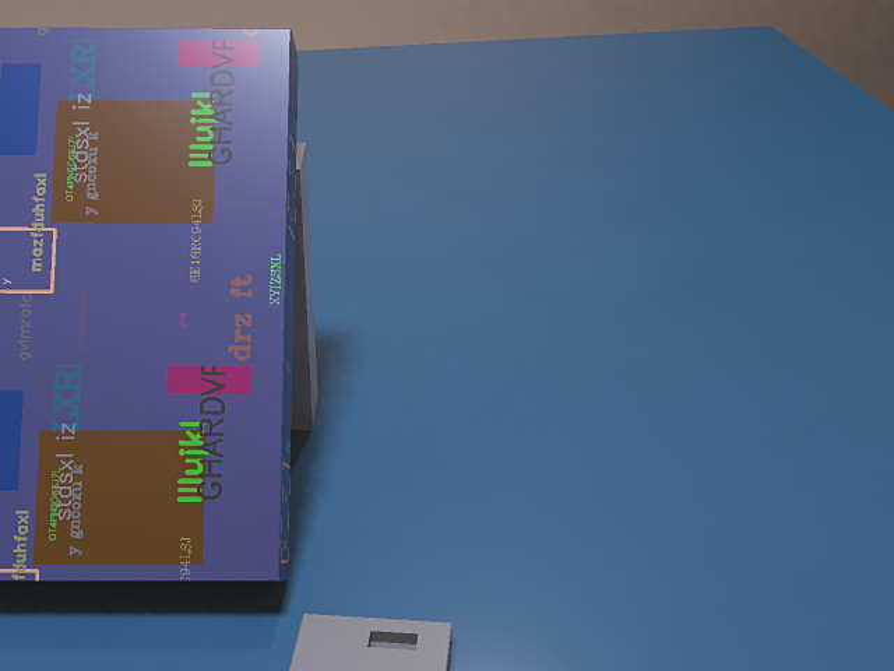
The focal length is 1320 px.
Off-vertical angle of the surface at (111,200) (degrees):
39
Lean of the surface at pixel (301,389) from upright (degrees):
0
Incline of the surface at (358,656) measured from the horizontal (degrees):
0
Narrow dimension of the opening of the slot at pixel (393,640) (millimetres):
9
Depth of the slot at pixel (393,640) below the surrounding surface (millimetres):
6
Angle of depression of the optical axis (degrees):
30
